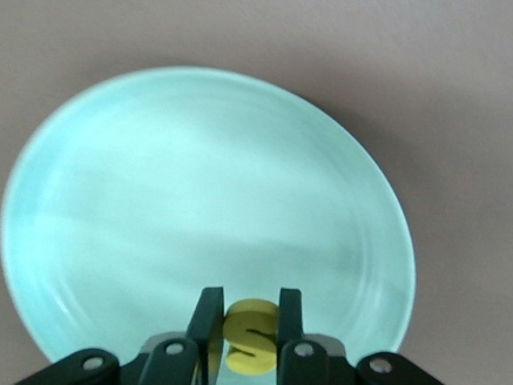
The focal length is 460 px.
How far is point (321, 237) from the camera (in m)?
0.23
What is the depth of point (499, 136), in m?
0.21
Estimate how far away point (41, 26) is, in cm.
21.4
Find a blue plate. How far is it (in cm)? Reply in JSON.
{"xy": [175, 182], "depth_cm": 22.6}
